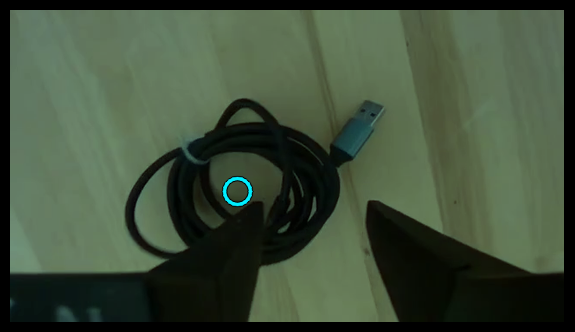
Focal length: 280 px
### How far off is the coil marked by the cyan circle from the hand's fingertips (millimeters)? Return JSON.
{"answer_mm": 67}

